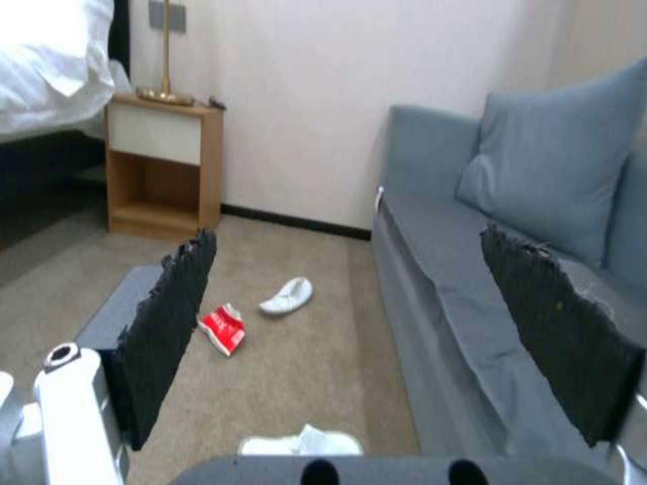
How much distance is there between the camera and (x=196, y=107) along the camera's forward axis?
135.8cm

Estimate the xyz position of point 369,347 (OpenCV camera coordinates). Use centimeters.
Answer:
(14.6, 25.5, 106.8)

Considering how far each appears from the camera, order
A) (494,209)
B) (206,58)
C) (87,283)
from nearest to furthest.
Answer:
1. (87,283)
2. (494,209)
3. (206,58)

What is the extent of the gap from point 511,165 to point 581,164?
9.42 inches

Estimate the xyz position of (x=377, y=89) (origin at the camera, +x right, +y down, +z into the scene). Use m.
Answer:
(0.258, -0.571, 1.617)

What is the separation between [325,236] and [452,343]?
1205mm

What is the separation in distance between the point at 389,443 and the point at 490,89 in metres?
1.41

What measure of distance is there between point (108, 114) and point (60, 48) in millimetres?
240

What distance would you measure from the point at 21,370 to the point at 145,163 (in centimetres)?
95.3

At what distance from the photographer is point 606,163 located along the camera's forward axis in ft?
3.31

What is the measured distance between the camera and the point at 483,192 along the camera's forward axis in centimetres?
135.7

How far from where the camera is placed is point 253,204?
1757 mm

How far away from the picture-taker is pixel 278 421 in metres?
0.77

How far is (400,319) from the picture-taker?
3.228 feet

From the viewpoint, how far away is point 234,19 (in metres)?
1.55

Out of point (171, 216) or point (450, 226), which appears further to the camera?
point (171, 216)

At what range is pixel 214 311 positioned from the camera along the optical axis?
39.80 inches

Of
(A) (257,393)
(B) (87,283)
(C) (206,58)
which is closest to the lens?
(A) (257,393)

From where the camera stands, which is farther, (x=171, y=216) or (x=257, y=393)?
(x=171, y=216)

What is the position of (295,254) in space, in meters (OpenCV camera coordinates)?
(-0.136, 0.040, 1.519)

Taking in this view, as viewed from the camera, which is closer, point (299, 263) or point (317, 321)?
point (317, 321)

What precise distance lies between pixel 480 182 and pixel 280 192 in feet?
3.17

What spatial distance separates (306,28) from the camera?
1558 mm
